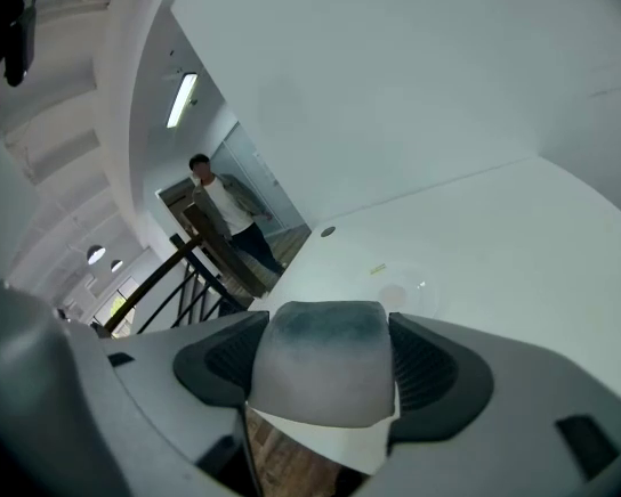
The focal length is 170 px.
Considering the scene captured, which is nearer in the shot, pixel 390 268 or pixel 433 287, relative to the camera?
pixel 433 287

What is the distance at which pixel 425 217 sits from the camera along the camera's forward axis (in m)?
0.37

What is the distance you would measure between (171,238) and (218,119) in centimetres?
255.1

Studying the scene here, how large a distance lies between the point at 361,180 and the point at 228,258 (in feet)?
5.86

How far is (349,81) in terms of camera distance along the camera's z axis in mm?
346

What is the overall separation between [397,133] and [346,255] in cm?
38.5

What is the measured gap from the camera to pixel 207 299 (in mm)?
3508

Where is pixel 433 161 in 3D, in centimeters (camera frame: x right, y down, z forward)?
(36.0, -25.4, 39.3)

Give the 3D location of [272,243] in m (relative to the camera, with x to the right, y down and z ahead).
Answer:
(-0.989, -0.126, 4.431)

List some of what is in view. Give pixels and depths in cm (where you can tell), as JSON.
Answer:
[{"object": "small grey-white block", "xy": [320, 368]}, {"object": "person", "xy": [223, 204]}, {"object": "plate", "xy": [420, 290], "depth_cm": 24.4}]

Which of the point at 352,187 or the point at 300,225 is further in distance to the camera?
the point at 300,225

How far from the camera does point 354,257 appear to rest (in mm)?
422

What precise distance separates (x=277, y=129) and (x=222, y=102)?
11.221ft

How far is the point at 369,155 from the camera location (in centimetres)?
47.4

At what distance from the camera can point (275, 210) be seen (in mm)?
4123

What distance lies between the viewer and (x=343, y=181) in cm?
57.8

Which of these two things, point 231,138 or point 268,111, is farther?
point 231,138

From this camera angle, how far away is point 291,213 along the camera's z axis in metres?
3.96
